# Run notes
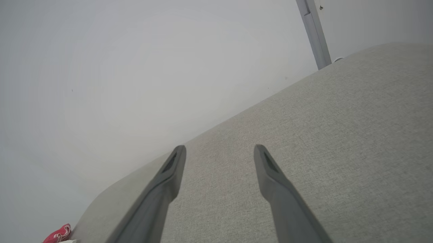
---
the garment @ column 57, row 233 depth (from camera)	19.2 in.
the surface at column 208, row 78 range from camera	22.8 in.
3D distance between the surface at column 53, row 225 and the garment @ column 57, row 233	18.5 in.
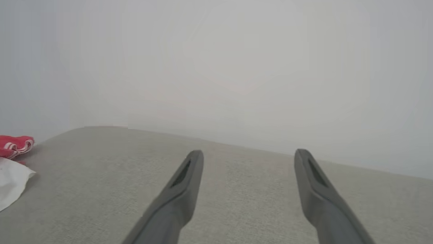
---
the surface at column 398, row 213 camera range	11.3 in.
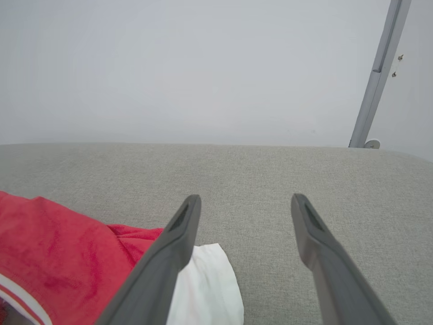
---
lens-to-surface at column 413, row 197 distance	11.8 in.
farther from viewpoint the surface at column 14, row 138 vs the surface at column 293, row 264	The surface at column 14, row 138.
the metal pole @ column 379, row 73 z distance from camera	20.0 in.
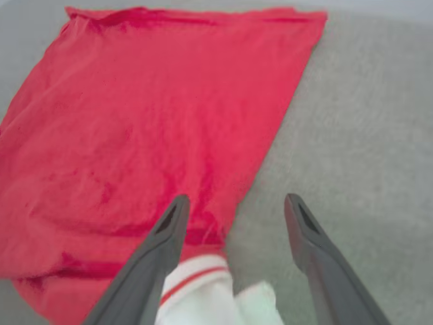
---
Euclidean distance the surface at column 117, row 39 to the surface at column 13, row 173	8.3 in.
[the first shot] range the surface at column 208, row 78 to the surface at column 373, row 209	20.3 in.
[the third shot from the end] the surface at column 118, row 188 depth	15.2 in.
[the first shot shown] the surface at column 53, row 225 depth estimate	31.0 in.
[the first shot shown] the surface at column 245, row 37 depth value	20.5 in.
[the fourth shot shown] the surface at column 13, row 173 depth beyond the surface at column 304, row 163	2.6 in.
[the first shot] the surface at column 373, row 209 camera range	6.1 in.
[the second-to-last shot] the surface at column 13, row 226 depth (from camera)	9.4 in.
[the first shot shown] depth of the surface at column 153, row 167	19.5 in.
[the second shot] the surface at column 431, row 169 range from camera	18.9 in.
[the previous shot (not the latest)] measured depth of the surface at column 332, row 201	12.0 in.
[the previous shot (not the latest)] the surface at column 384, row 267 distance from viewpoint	8.8 in.
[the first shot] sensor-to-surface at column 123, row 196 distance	18.5 in.
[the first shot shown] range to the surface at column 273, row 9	19.2 in.
